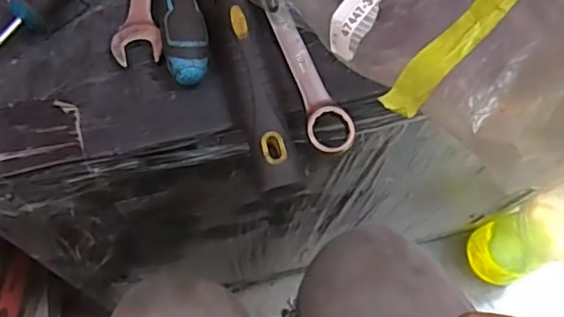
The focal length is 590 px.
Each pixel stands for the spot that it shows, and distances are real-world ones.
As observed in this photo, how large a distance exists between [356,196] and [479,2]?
1.063ft

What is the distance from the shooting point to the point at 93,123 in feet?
1.15

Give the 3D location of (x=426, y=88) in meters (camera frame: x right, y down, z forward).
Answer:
(0.063, -0.031, 0.266)

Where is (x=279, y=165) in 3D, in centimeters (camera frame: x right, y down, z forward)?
(-0.2, 0.3, 32.9)

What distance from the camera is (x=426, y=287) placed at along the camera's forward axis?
451mm

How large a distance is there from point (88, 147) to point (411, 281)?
9.96 inches

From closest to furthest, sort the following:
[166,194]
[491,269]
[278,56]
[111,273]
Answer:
[278,56]
[166,194]
[111,273]
[491,269]

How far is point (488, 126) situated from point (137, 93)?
211 millimetres

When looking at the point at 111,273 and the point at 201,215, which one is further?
the point at 111,273

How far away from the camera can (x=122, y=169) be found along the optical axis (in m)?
0.36

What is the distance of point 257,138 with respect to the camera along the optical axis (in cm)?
33.7

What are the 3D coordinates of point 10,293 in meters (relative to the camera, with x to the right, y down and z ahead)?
(-0.300, 0.148, 0.647)

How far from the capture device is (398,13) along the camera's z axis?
395 millimetres

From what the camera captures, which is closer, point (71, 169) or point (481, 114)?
point (481, 114)

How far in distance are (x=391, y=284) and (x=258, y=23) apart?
0.22 m

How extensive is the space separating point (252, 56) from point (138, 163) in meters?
0.10

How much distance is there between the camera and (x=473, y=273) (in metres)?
0.96

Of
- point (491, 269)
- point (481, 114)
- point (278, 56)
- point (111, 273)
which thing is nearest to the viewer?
point (481, 114)

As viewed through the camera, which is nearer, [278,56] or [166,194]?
[278,56]

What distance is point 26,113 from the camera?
35.1 centimetres

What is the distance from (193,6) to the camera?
0.37 meters

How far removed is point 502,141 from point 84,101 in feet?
0.79

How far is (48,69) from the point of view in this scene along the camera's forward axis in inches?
14.38
